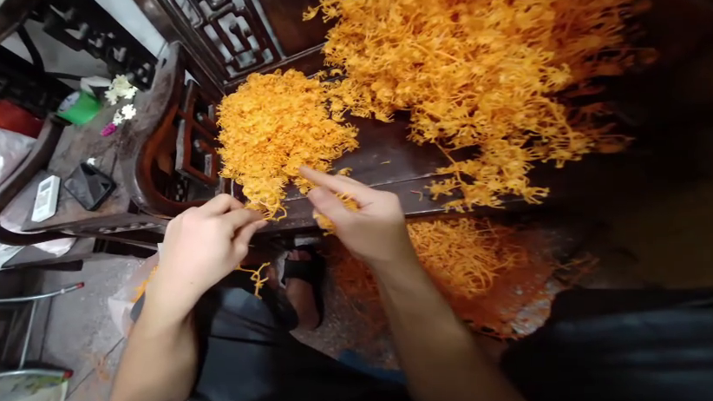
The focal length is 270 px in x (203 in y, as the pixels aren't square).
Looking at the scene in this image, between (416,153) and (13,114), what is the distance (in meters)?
1.017

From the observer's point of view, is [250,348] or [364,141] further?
[364,141]

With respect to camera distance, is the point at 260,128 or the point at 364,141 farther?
the point at 364,141

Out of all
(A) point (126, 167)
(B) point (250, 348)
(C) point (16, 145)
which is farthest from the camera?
(C) point (16, 145)

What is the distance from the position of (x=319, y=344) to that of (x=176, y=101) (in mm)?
800

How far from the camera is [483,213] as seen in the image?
70.2 centimetres

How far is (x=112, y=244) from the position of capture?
589mm

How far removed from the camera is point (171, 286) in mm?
198

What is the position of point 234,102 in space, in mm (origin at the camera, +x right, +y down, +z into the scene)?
(-219, -253, 482)

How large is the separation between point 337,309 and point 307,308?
0.355 feet

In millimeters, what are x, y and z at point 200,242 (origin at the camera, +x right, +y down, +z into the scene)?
(-126, 49, 205)

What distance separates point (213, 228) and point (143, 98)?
19.72 inches

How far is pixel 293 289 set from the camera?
0.662 metres

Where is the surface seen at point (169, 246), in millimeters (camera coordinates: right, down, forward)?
(-163, 58, 210)

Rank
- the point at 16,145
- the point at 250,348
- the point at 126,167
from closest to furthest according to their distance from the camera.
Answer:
the point at 126,167
the point at 250,348
the point at 16,145

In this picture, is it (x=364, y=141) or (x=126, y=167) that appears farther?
(x=364, y=141)

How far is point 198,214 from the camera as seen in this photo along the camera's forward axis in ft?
0.701

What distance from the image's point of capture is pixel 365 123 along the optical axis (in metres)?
0.561

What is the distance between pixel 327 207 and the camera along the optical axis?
259 millimetres

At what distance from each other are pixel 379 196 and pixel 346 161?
0.275 metres

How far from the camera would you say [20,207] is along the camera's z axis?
0.390 meters

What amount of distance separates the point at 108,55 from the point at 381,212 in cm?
58.4

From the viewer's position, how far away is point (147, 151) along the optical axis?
0.316 meters
